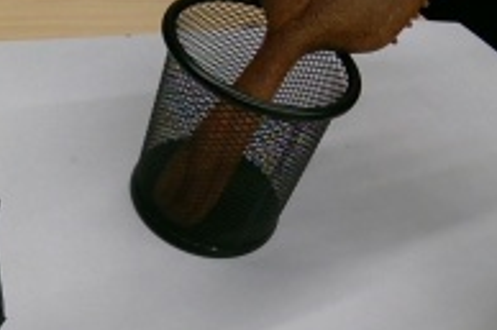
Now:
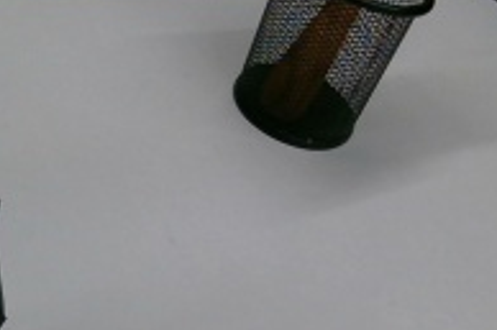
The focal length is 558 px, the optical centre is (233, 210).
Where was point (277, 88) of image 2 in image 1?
[172, 188]
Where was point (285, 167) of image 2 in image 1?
[180, 286]
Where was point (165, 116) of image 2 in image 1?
[35, 221]
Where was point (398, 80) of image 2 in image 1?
[346, 149]
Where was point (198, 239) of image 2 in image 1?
out of view
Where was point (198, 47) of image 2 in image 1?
[101, 119]
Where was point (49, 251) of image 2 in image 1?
out of view
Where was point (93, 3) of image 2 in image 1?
out of view
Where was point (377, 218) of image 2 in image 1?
out of view
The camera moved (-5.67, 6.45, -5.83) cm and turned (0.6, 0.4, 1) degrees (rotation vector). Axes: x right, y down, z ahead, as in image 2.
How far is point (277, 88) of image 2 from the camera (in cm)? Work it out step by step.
Same point in image 1: (172, 188)
Lens distortion: small
Corrected for the turn = (172, 188) rotated by (-0.6, -0.4, -1) degrees = (168, 195)
Shift in x = 168 - 277 = -109 px
Pixels from centre = 168 - 233 = -65 px
Depth = (focal length * move right - pixels from centre * move ahead) / shift = (558 * (-5.67) - (-65) * (-5.83)) / (-109) = (-3163.86 - 378.95) / (-109) = -3542.81 / (-109) = 32.5 cm
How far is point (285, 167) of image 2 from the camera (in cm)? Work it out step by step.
Same point in image 1: (180, 286)
Lens distortion: small
Corrected for the turn = (180, 286) rotated by (-0.6, -0.4, -1) degrees = (177, 293)
Shift in y = 293 - 167 = 126 px
Pixels from centre = 293 - 210 = 83 px
Depth = (focal length * move down - pixels from centre * move ahead) / shift = (558 * 6.45 - 83 * (-5.83)) / 126 = (3599.1 - (-483.89)) / 126 = 4082.99 / 126 = 32.4 cm
